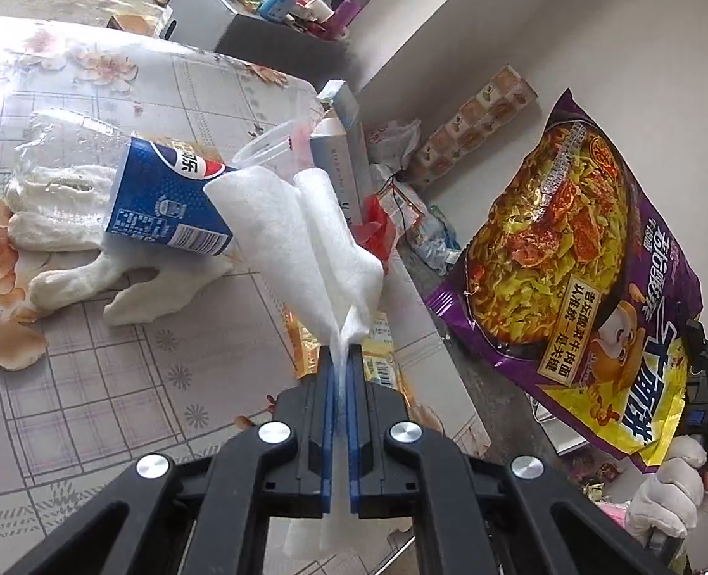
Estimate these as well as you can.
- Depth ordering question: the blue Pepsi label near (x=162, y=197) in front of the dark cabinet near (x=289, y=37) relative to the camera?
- Yep
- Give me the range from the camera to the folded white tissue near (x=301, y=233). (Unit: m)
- Around 0.134 meters
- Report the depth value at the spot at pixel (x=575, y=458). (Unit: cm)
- Around 157.5 centimeters
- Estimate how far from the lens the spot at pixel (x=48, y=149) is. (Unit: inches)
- Around 8.6 inches
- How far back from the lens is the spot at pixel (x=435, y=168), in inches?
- Around 69.0 inches
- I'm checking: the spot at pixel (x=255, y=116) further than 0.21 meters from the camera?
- Yep
